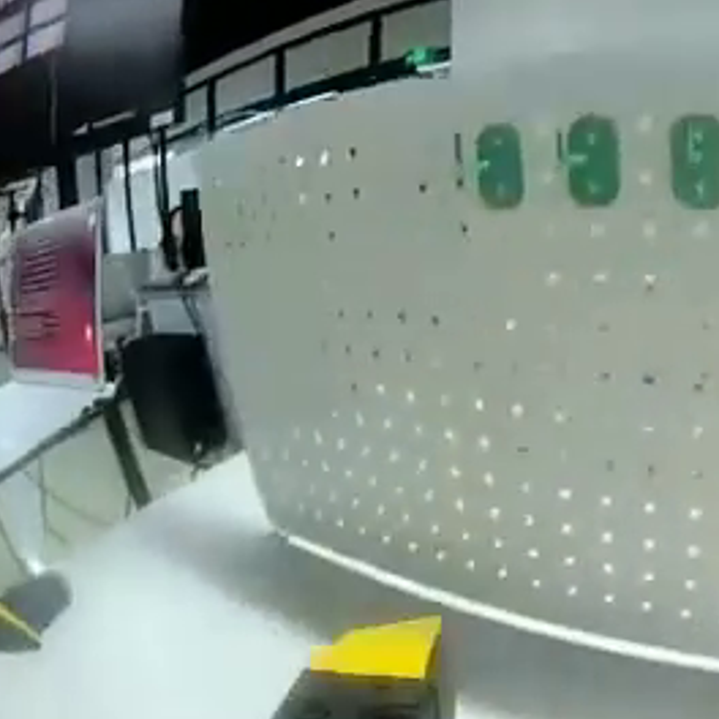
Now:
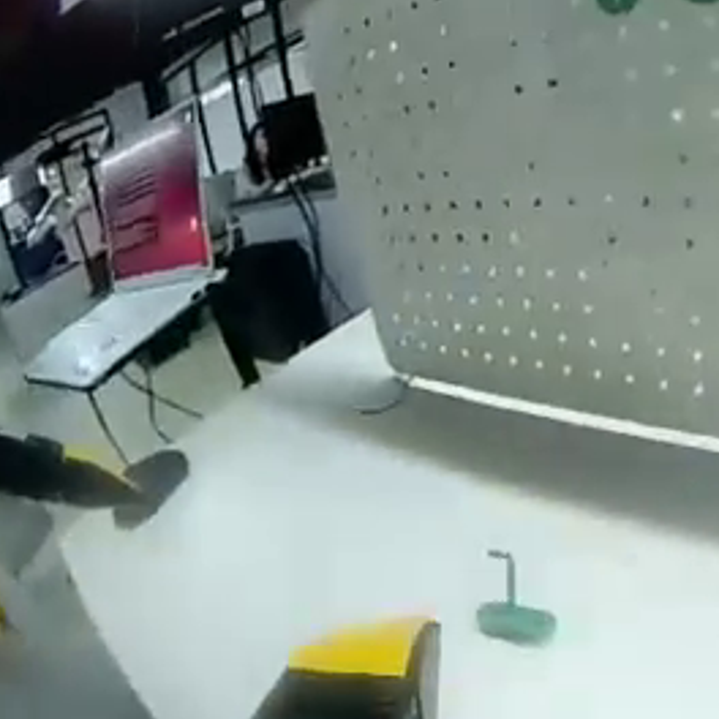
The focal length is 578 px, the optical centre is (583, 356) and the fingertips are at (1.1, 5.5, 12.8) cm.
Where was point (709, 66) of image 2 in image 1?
[594, 277]
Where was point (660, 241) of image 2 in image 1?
[538, 441]
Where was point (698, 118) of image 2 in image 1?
[581, 328]
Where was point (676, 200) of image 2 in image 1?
[556, 405]
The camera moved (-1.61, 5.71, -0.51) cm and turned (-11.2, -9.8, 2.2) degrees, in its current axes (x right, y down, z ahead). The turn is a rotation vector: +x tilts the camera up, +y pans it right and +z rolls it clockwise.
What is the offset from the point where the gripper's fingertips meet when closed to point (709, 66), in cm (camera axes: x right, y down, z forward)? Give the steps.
Same point in image 1: (594, 277)
Lens distortion: too large to triangulate
Depth ≈ 27.5 cm
Right of the camera ≈ 6.7 cm
Down from the camera ≈ -15.4 cm
From the fingertips = (right, down, depth) - fingertips = (6.7, -15.4, 27.5) - (1.1, 5.5, 12.8) = (5.6, -20.9, 14.7) cm
Would the fingertips close on that exact spot? no
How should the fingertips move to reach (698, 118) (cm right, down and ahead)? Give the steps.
Same point in image 1: (581, 328)
Lens distortion: too large to triangulate
Depth ≈ 29.4 cm
Right of the camera ≈ 6.3 cm
Down from the camera ≈ -13.1 cm
From the fingertips = (right, down, depth) - fingertips = (6.3, -13.1, 29.4) - (1.1, 5.5, 12.8) = (5.2, -18.6, 16.6) cm
Would the fingertips close on that exact spot? no
